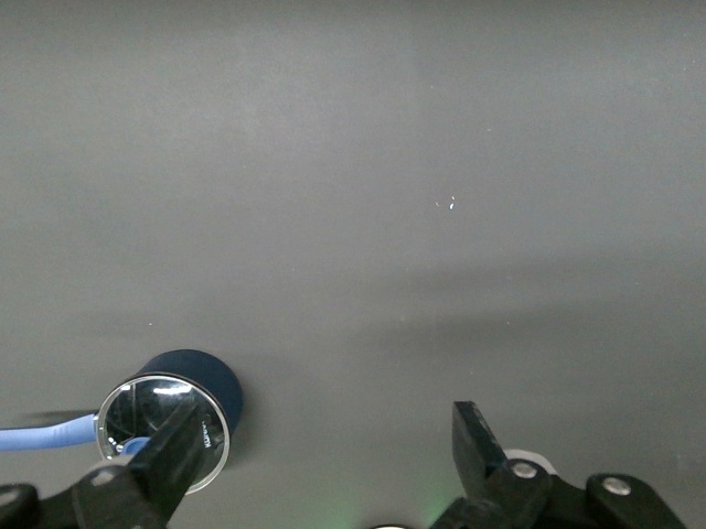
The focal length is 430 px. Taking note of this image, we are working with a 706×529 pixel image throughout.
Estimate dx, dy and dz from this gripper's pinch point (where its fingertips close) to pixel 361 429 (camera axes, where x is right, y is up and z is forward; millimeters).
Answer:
(17, -177, 472)

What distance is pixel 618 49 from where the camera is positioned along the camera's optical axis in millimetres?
506

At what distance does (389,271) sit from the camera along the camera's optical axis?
1.897 ft

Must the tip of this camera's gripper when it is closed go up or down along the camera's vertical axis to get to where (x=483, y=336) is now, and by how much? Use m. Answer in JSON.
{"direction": "down", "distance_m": 0.032}

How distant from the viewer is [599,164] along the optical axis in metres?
0.54

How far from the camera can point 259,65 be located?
521mm

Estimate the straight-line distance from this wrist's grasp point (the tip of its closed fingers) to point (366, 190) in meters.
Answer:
0.42

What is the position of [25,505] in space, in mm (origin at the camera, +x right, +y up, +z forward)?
(-74, -53, 96)

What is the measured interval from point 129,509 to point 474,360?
1.857ft

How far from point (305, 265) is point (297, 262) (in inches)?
0.43

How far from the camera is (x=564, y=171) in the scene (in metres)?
0.54

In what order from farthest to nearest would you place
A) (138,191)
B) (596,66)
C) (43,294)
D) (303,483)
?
(303,483)
(43,294)
(138,191)
(596,66)

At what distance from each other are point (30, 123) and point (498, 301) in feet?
2.15

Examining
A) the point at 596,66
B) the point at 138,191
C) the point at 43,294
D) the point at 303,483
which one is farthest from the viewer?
the point at 303,483

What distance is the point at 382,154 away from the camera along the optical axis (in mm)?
542

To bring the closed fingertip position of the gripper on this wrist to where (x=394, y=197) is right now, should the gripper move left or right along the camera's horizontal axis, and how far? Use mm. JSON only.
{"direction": "right", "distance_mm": 59}

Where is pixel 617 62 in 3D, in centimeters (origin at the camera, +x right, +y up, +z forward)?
(31.3, 24.9, 51.0)

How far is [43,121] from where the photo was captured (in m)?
0.54

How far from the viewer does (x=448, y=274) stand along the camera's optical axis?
578 millimetres

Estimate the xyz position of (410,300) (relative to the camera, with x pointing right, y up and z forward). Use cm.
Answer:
(7.4, -4.3, 58.7)

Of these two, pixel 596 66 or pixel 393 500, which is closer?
pixel 596 66

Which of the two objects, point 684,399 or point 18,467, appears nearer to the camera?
point 684,399

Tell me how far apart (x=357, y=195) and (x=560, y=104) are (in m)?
0.27

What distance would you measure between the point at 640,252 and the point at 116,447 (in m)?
0.74

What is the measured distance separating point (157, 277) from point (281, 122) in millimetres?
271

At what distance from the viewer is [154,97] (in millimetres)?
532

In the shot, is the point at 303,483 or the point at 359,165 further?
the point at 303,483
